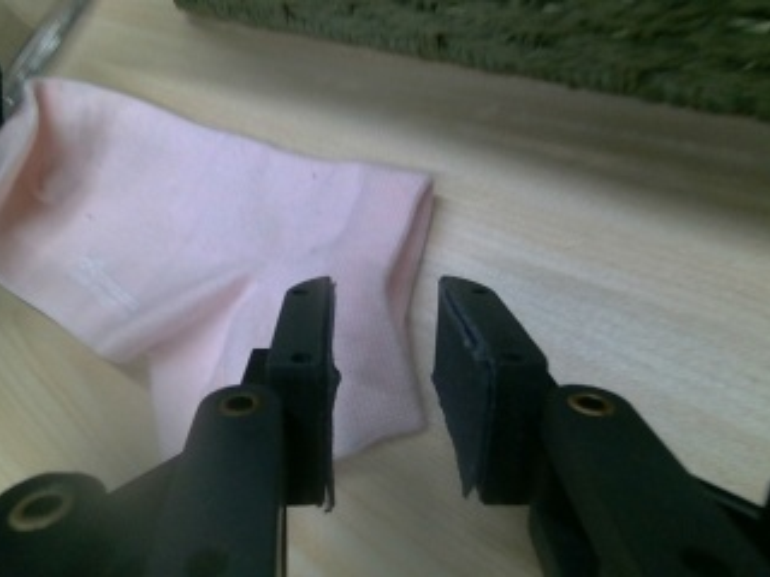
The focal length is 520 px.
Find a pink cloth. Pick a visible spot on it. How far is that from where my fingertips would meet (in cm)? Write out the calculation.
Where the fingertips would meet: at (382, 317), depth ~ 11.2 cm
Pink cloth: at (152, 222), depth ~ 17.1 cm
Ahead = object depth - fingertip depth = 17.1 - 11.2 = 5.9 cm
Right of the fingertips ~ -7.0 cm
Down from the fingertips ~ -2.8 cm
Distance = sqrt(ahead**2 + right**2 + down**2) = sqrt(5.9**2 + (-7.0)**2 + (-2.8)**2) = 9.6 cm
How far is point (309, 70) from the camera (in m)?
0.168
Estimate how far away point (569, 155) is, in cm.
12.6
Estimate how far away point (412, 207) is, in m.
0.134
